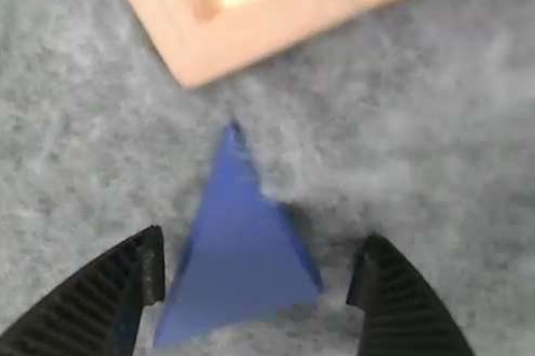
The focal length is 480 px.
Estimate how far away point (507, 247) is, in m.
0.108
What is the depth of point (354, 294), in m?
0.108
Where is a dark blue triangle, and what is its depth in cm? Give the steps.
Pixel: (240, 237)
Edge pixels: (190, 233), (321, 279)
Span in the image = √((321 − 190)² + (279 − 233)²) = 139 px
True span ≈ 3.3 cm
Depth = focal length × true span ÷ span in the image = 480 × 3.3 ÷ 139 = 11.4 cm
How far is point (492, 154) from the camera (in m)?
0.098
